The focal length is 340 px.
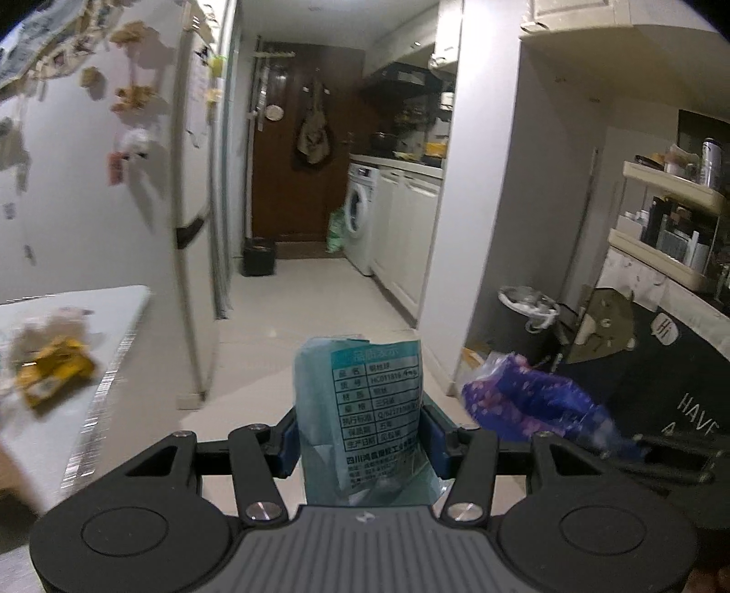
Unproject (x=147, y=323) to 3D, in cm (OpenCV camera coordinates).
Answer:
(-30.8, -1.4, 41.6)

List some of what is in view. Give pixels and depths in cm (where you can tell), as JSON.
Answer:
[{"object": "crumpled purple floral bag", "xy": [534, 402], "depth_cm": 20.3}, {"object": "yellow wrapper", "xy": [53, 372]}, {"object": "teal printed packet", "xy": [365, 411], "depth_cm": 11.9}, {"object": "lined trash bin", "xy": [525, 319], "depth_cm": 111.0}, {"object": "white tabletop", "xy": [114, 319], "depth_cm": 36.4}, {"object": "washing machine", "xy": [361, 219], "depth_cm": 245.6}]

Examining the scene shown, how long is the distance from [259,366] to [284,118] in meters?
2.208

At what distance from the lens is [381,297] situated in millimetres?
2293

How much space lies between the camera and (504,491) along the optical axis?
1.039 metres

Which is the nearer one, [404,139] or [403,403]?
[403,403]

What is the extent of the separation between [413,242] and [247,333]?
3.316 feet

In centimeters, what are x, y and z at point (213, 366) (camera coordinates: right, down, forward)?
(-69.7, 15.1, 146.6)

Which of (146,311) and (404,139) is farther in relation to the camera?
(404,139)

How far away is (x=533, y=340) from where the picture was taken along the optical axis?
1135 millimetres

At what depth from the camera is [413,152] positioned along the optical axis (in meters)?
2.581

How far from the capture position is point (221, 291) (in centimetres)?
177.4

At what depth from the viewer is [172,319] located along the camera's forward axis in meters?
1.025

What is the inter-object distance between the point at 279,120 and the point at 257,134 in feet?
0.748

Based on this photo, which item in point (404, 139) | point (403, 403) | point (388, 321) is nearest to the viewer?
point (403, 403)

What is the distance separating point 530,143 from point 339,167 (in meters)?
2.220

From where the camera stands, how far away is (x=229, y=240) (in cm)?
231.4

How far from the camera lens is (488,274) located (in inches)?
47.12
